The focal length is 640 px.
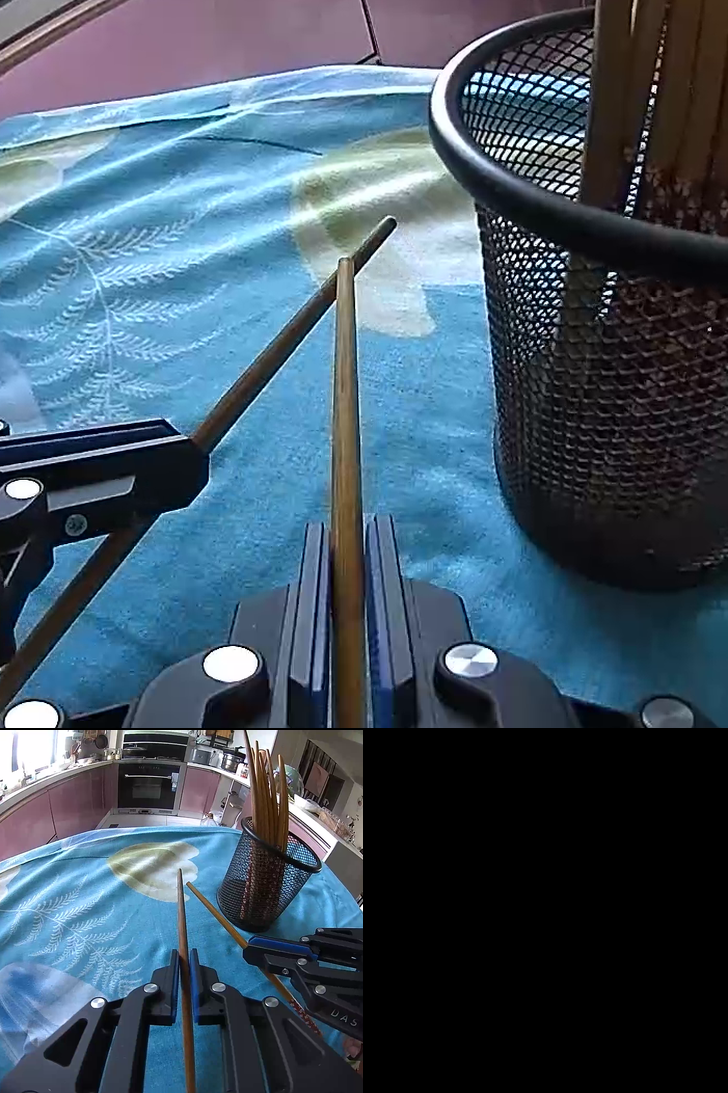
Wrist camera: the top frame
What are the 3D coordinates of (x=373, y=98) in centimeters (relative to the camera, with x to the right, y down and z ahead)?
(0.5, -13.1, 29.6)

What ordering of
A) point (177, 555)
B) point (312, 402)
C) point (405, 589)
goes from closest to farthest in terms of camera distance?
point (405, 589)
point (177, 555)
point (312, 402)

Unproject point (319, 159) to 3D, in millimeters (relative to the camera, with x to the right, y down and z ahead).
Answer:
(-20, -93, 282)

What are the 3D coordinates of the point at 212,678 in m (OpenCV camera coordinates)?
(-0.020, 0.041, 0.075)

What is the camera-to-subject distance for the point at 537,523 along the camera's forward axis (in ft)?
0.459

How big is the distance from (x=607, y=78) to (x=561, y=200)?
2.29 inches

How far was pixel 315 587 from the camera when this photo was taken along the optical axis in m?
0.099

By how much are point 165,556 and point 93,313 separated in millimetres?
124

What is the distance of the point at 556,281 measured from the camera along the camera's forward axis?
0.086 metres

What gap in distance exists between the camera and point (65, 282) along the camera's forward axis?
0.876ft

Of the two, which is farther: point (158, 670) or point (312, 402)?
point (312, 402)

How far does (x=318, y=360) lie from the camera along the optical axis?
0.658 feet

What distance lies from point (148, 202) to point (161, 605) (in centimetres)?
20.2

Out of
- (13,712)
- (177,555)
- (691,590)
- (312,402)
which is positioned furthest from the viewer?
(312,402)

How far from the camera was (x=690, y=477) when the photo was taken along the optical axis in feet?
0.331

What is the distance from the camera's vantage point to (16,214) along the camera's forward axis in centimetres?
32.5

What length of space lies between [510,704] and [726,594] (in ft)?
0.277

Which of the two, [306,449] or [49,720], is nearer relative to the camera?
[49,720]

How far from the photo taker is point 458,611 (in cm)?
9.4

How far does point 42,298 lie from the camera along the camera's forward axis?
263mm

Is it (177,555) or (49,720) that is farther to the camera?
(177,555)

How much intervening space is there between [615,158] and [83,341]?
0.666 ft

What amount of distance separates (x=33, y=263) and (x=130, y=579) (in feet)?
0.625
